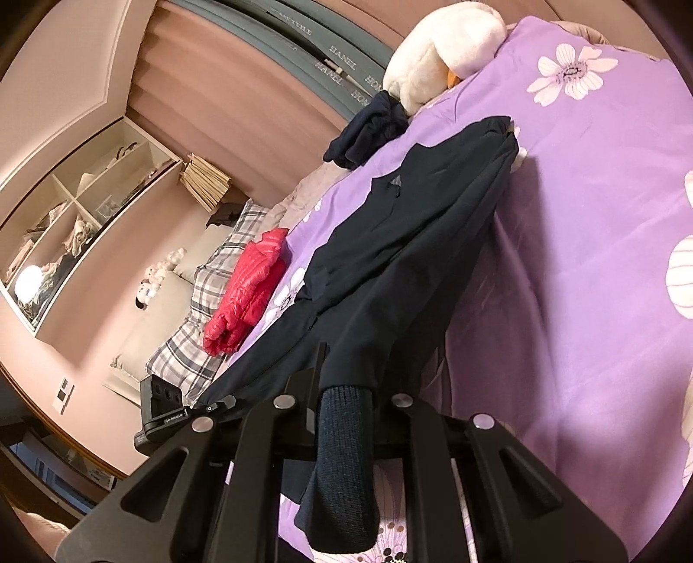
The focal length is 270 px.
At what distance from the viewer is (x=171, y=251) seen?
5.377ft

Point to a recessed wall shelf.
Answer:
(74, 216)

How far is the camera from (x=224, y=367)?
0.97m

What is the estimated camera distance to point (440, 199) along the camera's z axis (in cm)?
34.5

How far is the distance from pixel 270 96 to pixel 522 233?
1607 millimetres

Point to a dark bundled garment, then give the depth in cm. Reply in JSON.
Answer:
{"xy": [367, 130], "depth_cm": 67.3}

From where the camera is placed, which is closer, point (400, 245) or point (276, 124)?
point (400, 245)

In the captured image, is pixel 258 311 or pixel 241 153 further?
pixel 241 153

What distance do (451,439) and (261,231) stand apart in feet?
4.87

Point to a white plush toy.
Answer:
[437, 53]

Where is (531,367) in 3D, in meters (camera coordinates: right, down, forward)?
(0.133, 0.061, 0.147)

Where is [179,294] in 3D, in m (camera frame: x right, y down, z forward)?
(-0.960, 0.082, 1.347)

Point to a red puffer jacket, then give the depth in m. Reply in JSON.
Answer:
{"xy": [246, 288], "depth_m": 0.931}

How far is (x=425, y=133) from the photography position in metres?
0.60

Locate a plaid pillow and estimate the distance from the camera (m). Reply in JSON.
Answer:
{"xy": [195, 337], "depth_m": 1.071}

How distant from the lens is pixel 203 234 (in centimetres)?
167.0

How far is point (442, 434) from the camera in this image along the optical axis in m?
0.06

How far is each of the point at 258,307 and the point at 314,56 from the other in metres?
1.34

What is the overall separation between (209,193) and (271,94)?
2.946ft

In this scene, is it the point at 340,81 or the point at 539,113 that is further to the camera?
the point at 340,81

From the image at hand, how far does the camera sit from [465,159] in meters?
0.35

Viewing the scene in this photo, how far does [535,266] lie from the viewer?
0.19 m
